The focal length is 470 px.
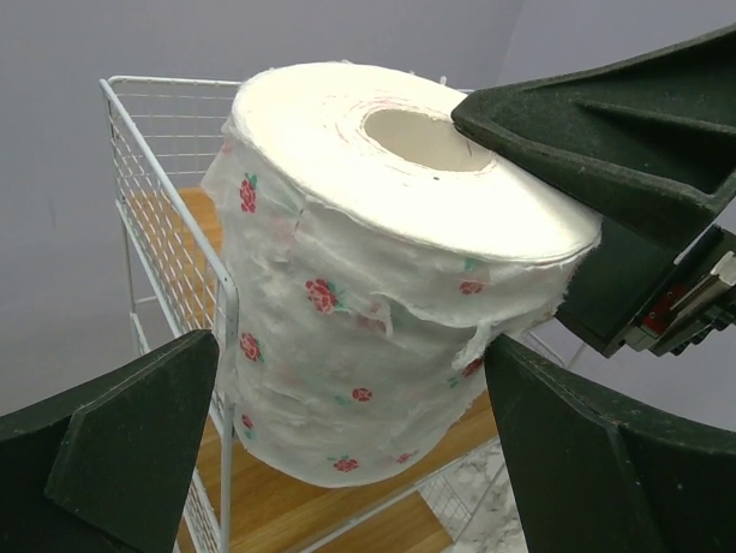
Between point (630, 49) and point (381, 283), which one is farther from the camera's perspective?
point (630, 49)

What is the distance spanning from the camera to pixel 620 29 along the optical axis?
0.537 meters

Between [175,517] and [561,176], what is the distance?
13.3 cm

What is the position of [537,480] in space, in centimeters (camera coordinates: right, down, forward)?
(4.0, 4.8, 10.9)

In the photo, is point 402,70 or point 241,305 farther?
point 402,70

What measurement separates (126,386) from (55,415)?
0.016 metres

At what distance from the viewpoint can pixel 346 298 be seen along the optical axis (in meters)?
0.112

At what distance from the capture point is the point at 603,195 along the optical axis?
12.2 centimetres

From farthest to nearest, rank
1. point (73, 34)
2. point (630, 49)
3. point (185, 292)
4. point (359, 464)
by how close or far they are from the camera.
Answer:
point (630, 49) > point (73, 34) > point (185, 292) > point (359, 464)

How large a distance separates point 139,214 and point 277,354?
0.614 ft

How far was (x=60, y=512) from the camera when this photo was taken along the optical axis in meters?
0.065

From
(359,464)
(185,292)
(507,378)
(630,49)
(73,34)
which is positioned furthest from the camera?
(630,49)

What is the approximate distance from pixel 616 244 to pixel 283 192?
0.538 feet

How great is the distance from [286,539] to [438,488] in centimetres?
37.9

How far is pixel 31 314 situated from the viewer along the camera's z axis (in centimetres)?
43.5

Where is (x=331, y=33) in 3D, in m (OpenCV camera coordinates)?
(-0.038, -0.252, 0.490)

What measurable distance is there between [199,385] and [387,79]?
0.392 feet

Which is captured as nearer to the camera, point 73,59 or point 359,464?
point 359,464

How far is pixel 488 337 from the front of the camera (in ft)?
0.391

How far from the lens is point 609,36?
54.7 cm

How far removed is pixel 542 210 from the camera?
0.404 feet

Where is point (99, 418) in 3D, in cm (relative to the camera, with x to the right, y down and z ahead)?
(-4.5, 2.4, 7.7)

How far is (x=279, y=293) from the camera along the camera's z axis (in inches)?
4.83
